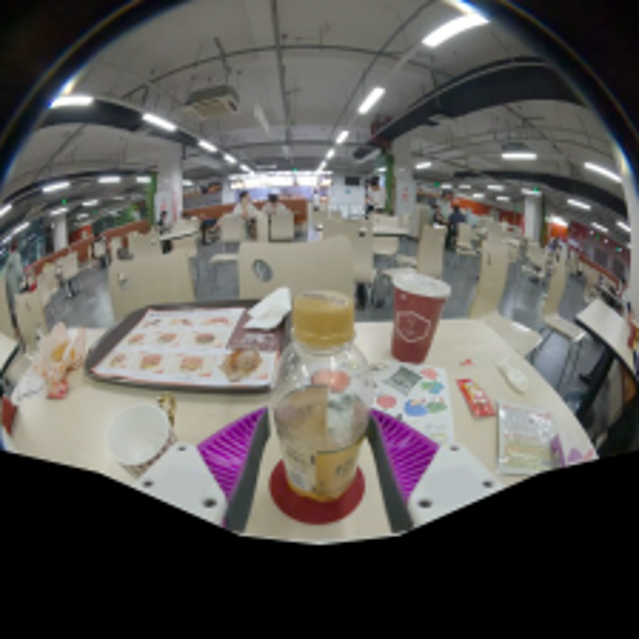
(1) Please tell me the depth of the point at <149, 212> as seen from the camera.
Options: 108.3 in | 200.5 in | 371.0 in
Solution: 200.5 in
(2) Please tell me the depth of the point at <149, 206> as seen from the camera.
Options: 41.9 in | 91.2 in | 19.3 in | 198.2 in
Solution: 198.2 in
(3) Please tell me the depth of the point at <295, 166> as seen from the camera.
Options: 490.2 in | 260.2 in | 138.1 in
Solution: 260.2 in
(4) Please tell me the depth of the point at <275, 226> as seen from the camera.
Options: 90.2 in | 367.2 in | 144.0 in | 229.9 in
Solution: 144.0 in
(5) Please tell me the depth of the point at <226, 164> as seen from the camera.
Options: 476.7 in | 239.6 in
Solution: 239.6 in
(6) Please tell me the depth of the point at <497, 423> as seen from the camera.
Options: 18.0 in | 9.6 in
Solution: 9.6 in
